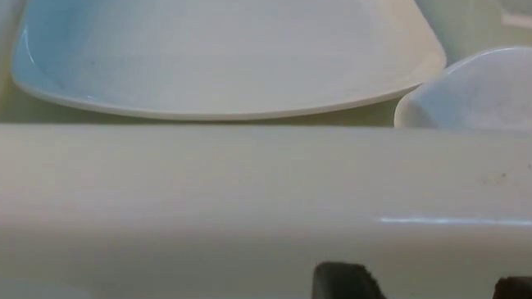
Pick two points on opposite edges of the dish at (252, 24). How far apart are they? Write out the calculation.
Actual size ≈ 24.0 cm
Opposite edges: (20, 30), (422, 15)
Apparent size = √((422 − 20)² + (30 − 15)²) = 402 px
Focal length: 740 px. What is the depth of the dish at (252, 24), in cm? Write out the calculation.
Distance from the camera = focal length × actual size ÷ apparent size = 740 × 24.0 ÷ 402 = 44.2 cm
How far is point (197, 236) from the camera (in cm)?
12.2
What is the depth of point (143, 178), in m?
0.130
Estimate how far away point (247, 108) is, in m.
0.381
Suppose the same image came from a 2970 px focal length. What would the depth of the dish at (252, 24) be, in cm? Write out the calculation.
Distance from the camera = focal length × actual size ÷ apparent size = 2970 × 24.0 ÷ 402 = 177.3 cm
